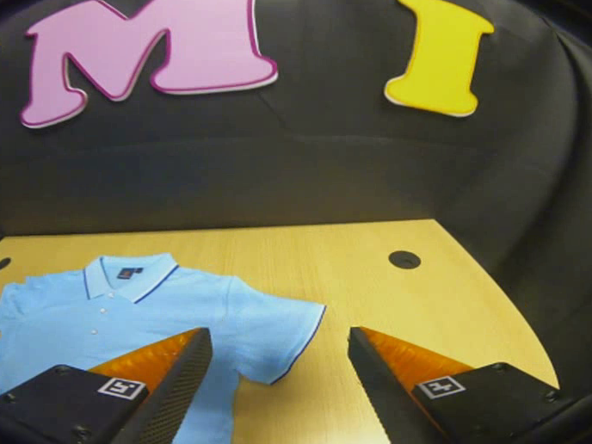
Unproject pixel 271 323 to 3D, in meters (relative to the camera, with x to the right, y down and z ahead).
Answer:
(-0.030, 0.148, 0.314)

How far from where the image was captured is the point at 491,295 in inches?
13.36

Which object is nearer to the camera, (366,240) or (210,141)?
(210,141)

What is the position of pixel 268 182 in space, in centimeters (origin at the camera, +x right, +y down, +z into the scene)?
(-4.6, -7.6, 44.3)

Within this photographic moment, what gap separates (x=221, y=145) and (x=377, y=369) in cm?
37.3

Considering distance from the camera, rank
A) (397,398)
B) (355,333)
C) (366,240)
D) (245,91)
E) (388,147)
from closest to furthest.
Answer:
(397,398)
(355,333)
(245,91)
(388,147)
(366,240)

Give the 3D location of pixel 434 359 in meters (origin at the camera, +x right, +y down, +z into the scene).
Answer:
(0.067, 0.070, 0.091)

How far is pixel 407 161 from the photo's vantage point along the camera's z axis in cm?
42.8

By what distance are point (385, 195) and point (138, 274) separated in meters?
0.492

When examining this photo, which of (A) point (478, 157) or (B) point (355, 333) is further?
(A) point (478, 157)

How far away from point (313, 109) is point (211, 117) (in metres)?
0.145

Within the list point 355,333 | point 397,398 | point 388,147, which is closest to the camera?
point 397,398

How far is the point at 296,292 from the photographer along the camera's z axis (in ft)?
1.260

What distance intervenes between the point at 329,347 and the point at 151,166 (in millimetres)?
407

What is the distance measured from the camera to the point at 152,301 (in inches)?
13.41

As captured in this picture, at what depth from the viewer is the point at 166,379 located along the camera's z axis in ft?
0.246

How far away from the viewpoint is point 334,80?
30.1 cm

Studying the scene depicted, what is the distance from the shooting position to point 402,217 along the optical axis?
1.815 feet

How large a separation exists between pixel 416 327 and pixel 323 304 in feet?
0.478

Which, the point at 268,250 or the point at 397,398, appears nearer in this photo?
the point at 397,398

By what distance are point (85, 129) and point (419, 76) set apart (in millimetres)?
521

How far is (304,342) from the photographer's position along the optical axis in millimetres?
289

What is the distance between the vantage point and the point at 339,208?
514mm
